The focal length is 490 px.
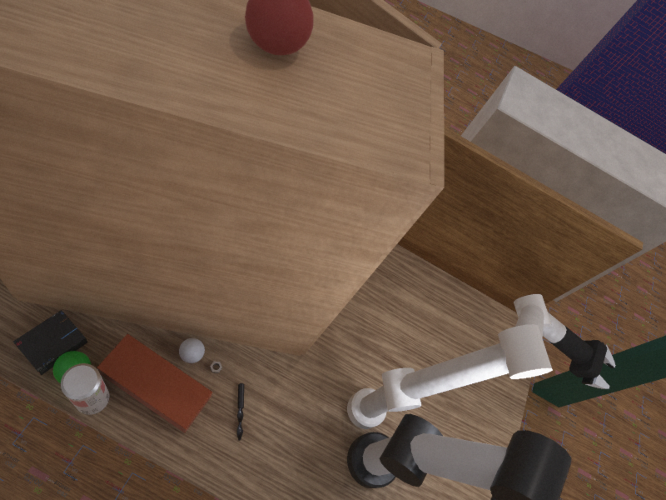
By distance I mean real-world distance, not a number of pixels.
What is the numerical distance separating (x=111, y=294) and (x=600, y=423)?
1934 mm

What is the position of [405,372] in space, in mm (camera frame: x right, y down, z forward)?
(116, 196, 791)

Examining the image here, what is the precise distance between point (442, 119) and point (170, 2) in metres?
0.299

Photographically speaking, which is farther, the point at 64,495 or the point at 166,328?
the point at 64,495

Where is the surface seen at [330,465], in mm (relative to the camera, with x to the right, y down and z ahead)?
(-5, 391, 894)

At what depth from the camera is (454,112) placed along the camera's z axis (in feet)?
8.432

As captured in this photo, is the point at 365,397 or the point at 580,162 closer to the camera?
the point at 365,397

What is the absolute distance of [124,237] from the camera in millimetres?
626

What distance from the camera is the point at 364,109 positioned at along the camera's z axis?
1.623 feet

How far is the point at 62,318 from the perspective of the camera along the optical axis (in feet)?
2.801

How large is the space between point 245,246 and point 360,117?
224 mm

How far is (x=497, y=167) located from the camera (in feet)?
3.244

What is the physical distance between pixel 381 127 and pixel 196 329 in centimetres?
57.5

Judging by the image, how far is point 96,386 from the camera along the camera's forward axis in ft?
2.379

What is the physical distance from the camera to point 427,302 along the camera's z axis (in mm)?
1112

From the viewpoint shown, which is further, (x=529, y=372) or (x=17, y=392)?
(x=17, y=392)

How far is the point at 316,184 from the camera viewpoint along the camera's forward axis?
0.488 metres

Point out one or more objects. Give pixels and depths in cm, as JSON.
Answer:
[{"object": "box", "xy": [155, 382], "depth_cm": 83.0}, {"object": "ball", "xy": [191, 350], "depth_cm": 87.4}]
